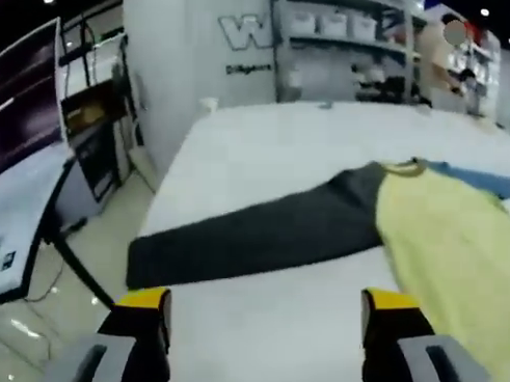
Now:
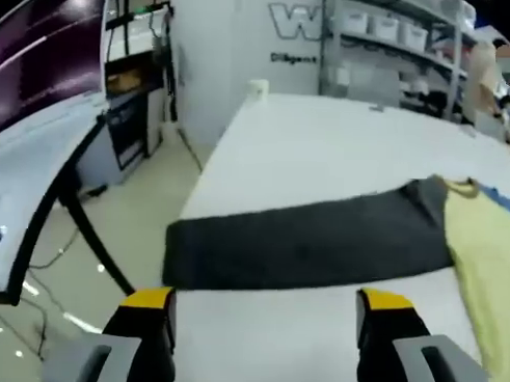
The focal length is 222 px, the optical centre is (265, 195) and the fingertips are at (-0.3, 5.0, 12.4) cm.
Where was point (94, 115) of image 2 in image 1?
[62, 163]
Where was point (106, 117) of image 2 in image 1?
[74, 157]
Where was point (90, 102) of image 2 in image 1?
[58, 151]
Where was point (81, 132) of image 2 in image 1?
[55, 176]
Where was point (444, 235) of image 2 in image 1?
[374, 217]
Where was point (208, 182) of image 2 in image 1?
[161, 201]
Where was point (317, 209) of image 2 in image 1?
[249, 212]
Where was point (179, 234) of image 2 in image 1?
[139, 247]
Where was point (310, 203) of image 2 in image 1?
[243, 208]
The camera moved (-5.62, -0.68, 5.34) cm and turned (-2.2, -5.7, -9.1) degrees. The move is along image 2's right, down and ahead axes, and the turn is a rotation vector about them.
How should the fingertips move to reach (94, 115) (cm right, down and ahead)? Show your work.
Same point in image 1: (62, 163)
Lens distortion: too large to triangulate
Estimated depth ≈ 17.0 cm
Right of the camera ≈ -18.1 cm
Down from the camera ≈ -8.4 cm
From the fingertips = (right, down, depth) − fingertips = (-18.1, -8.4, 17.0) − (-0.3, 5.0, 12.4) = (-17.8, -13.4, 4.6) cm
Between the fingers? no
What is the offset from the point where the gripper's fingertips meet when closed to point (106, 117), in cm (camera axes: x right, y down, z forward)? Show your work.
Same point in image 1: (74, 157)
Lens distortion: too large to triangulate
Estimated depth ≈ 19.6 cm
Right of the camera ≈ -18.4 cm
Down from the camera ≈ -9.0 cm
From the fingertips = (right, down, depth) − fingertips = (-18.4, -9.0, 19.6) − (-0.3, 5.0, 12.4) = (-18.1, -14.0, 7.2) cm
Between the fingers? no
